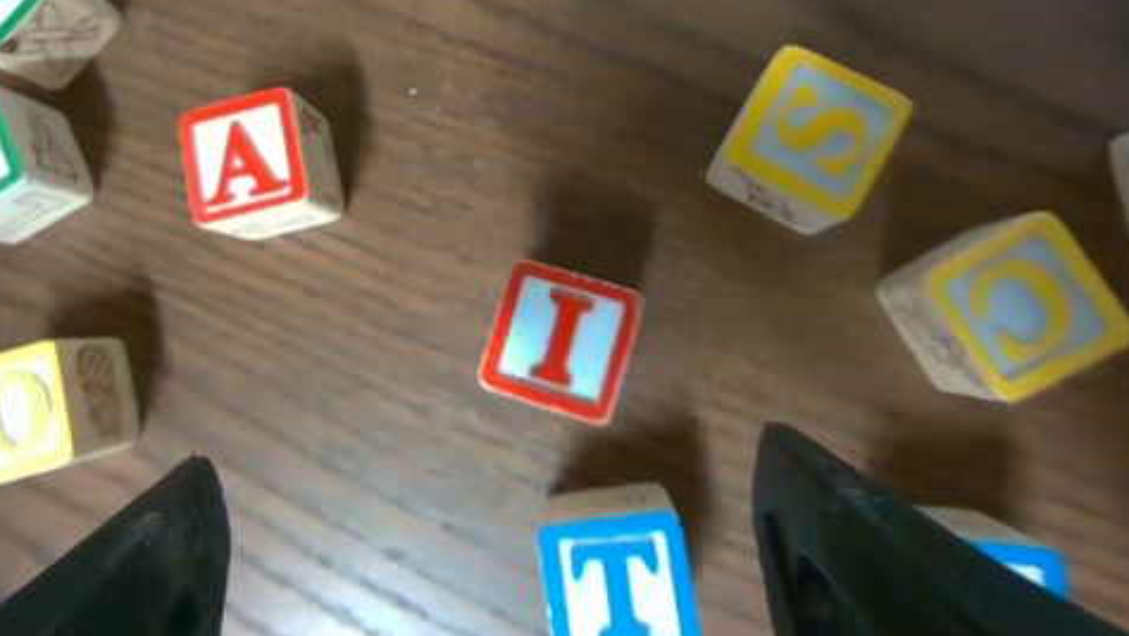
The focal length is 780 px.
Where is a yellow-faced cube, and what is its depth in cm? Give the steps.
Location: (41, 398)
Edge pixels: (25, 345), (57, 465)
Size in the image = √((57 - 25)² + (465 - 345)²) = 124 px
True size ≈ 3.0 cm
Depth = focal length × true size / size in the image = 780 × 3.0 / 124 = 18.9 cm
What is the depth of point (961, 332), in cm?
15.6
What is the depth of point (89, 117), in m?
0.23
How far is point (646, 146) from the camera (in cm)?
20.0
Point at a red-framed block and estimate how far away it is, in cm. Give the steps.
Location: (565, 322)
Edge pixels: (496, 321), (628, 361)
Size in the image = √((628 - 496)² + (361 - 321)²) = 138 px
True size ≈ 3.0 cm
Depth = focal length × true size / size in the image = 780 × 3.0 / 138 = 17.0 cm
